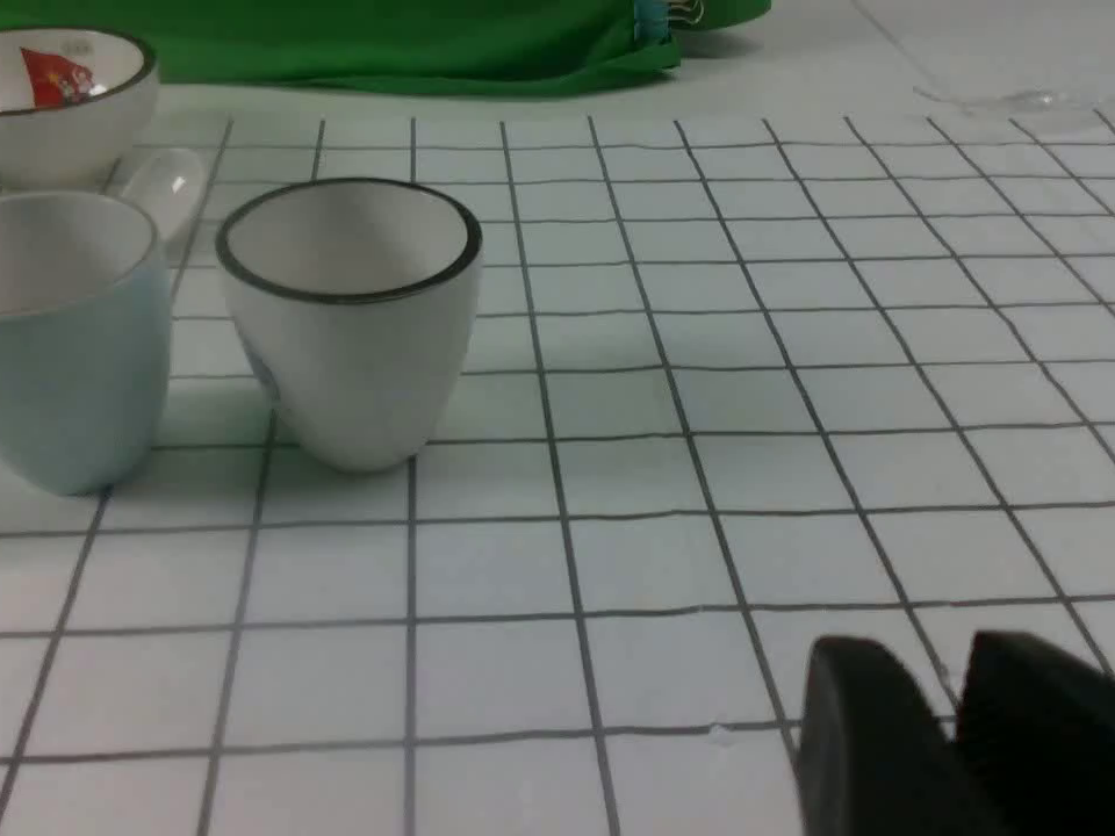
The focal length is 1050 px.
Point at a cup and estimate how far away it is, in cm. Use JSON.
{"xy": [24, 387], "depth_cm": 29.0}
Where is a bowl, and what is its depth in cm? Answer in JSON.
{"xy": [65, 77], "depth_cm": 50.4}
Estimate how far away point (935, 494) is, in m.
0.34
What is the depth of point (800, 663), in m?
0.28
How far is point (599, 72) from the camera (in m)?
0.61
